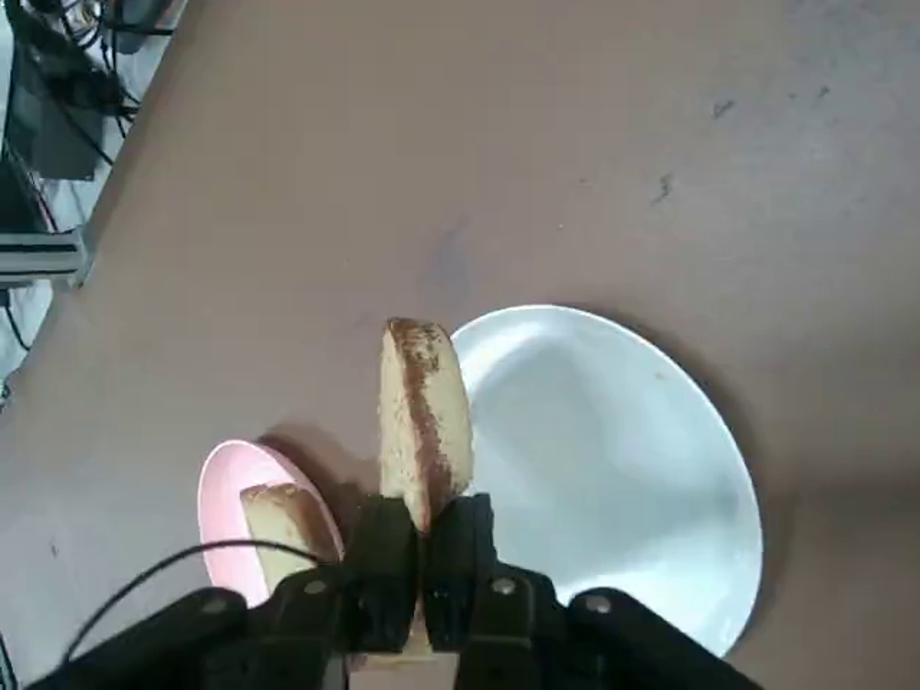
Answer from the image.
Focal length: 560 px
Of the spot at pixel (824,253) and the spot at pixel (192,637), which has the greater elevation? the spot at pixel (192,637)
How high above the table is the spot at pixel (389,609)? 0.165 metres
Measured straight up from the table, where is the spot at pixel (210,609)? 0.192 metres
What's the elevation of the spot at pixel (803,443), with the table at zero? 0.000 metres
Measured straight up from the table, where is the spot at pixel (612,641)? 0.154 metres
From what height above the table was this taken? 0.232 metres
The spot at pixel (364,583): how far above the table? 0.168 metres
